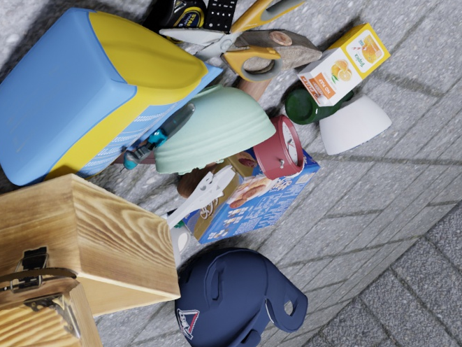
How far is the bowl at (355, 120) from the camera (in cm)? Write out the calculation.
Opposite edges: (324, 147), (385, 111)
True span parallel to the image plane ≈ 11.8 cm
Span in pixels = √((385 − 324)² + (147 − 111)²) = 71 px
Focal length ≈ 640 px
Distance = focal length × true span ÷ span in pixels = 640 × 11.8 ÷ 71 = 106.4 cm
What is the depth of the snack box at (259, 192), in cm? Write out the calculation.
Opposite edges: (184, 222), (319, 165)
True span parallel to the image plane ≈ 24.6 cm
Span in pixels = √((319 − 184)² + (222 − 165)²) = 147 px
Distance = focal length × true span ÷ span in pixels = 640 × 24.6 ÷ 147 = 107.1 cm
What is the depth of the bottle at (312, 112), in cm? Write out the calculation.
Opposite edges: (286, 95), (348, 100)
True span parallel to the image plane ≈ 9.8 cm
Span in pixels = √((348 − 286)² + (100 − 95)²) = 62 px
Distance = focal length × true span ÷ span in pixels = 640 × 9.8 ÷ 62 = 101.2 cm
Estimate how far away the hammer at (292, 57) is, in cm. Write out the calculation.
Opposite edges: (311, 42), (177, 189)
True span parallel to the image plane ≈ 28.0 cm
Span in pixels = √((311 − 177)² + (189 − 42)²) = 199 px
Distance = focal length × true span ÷ span in pixels = 640 × 28.0 ÷ 199 = 90.1 cm
